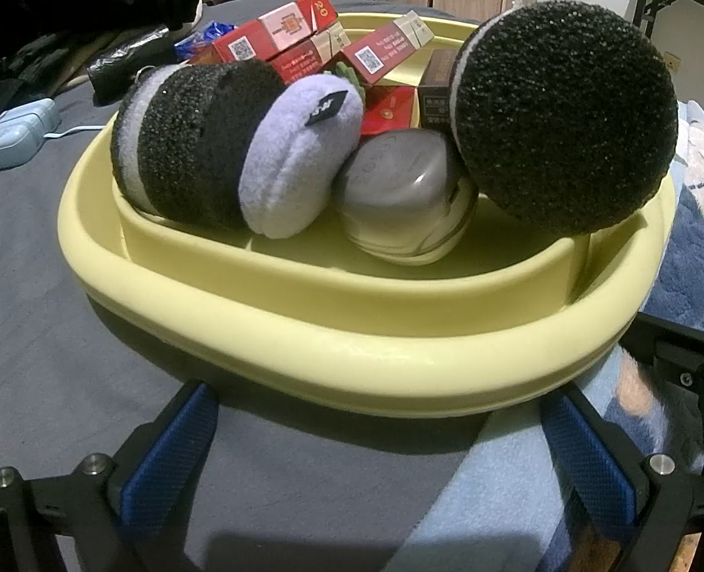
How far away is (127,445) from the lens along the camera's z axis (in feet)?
0.251

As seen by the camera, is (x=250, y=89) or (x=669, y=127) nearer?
(x=669, y=127)

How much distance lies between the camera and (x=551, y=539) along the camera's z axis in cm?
7.7

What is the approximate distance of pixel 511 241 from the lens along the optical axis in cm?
13.5

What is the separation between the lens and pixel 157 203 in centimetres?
12.2

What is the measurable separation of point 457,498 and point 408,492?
0.013m

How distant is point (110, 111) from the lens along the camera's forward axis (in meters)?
0.251

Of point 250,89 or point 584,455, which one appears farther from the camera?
point 250,89

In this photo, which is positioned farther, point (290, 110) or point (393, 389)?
point (290, 110)

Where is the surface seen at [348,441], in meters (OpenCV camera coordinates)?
(-0.001, 0.044, 0.104)

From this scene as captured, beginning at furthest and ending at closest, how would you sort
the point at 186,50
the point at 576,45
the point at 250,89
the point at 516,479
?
the point at 186,50, the point at 250,89, the point at 516,479, the point at 576,45

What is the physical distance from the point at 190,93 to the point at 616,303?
0.463ft

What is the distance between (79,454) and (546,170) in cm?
16.9

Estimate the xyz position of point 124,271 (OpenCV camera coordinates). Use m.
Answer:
(-0.066, -0.004, 0.097)

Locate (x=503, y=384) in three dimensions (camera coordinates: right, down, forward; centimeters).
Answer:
(3.1, 2.1, 7.4)

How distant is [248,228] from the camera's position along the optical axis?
5.28 inches

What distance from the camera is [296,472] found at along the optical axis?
0.098m

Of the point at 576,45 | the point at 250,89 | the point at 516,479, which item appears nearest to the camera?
the point at 576,45

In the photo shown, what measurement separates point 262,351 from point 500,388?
51 millimetres

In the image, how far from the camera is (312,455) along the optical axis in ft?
0.332

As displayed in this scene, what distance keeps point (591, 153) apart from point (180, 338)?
0.118m

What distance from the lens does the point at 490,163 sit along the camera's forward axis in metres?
0.095
